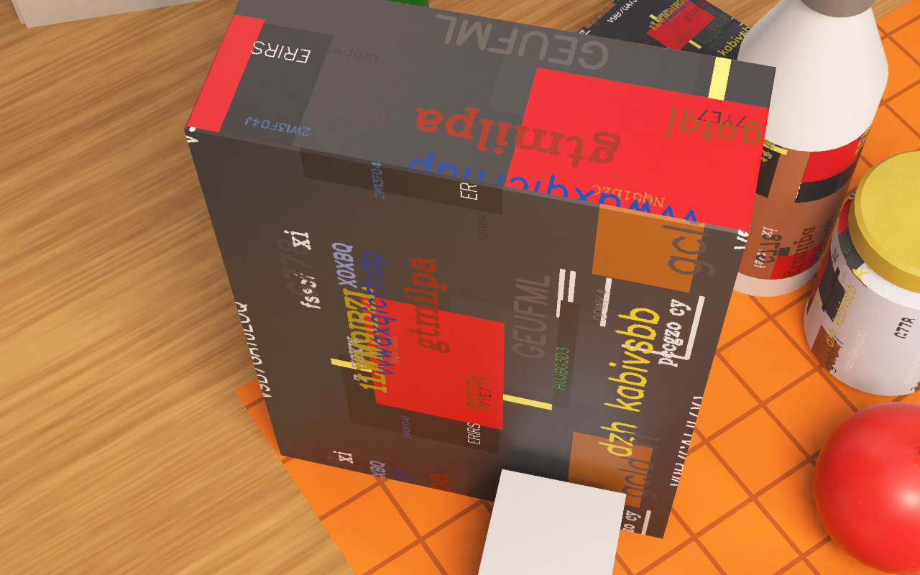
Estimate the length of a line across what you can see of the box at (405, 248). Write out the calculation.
Actual size ≈ 16.4 cm
Endpoints: (209, 215), (728, 304)
Size in the image = sqrt((728 - 209)^2 + (304 - 215)^2) = 527 px
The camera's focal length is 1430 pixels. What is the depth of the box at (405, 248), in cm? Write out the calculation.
Distance from the camera = focal length * actual size / size in the image = 1430 * 16.4 / 527 = 44.5 cm
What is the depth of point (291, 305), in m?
0.491
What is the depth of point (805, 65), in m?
0.525
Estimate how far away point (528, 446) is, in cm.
54.2
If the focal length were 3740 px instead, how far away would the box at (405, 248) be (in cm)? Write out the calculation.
Distance from the camera = focal length * actual size / size in the image = 3740 * 16.4 / 527 = 116.4 cm
